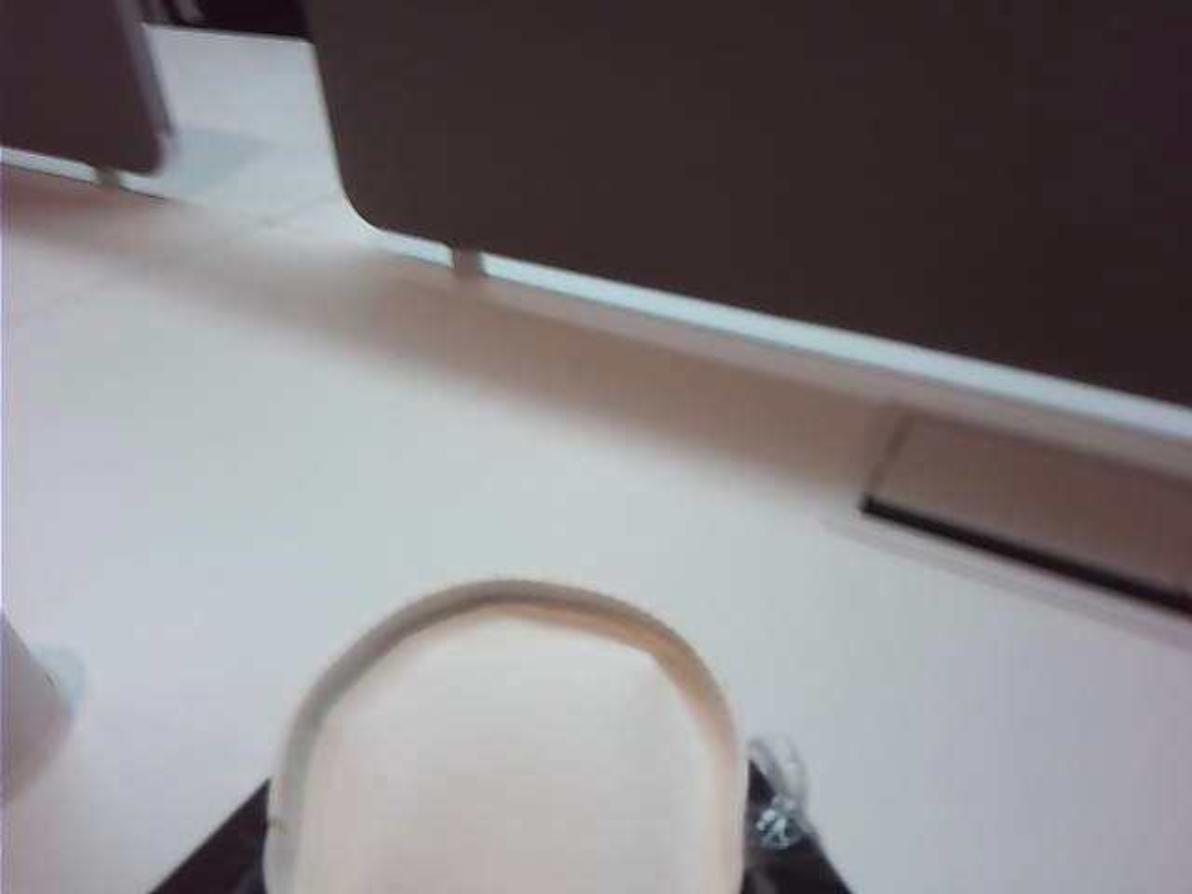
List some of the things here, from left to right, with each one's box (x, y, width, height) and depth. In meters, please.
- dark desk divider panel: [0, 0, 169, 173], 0.692 m
- white cylindrical object: [0, 616, 61, 176], 0.267 m
- white cylindrical object: [264, 581, 483, 313], 0.098 m
- dark desk divider panel: [309, 0, 883, 404], 0.391 m

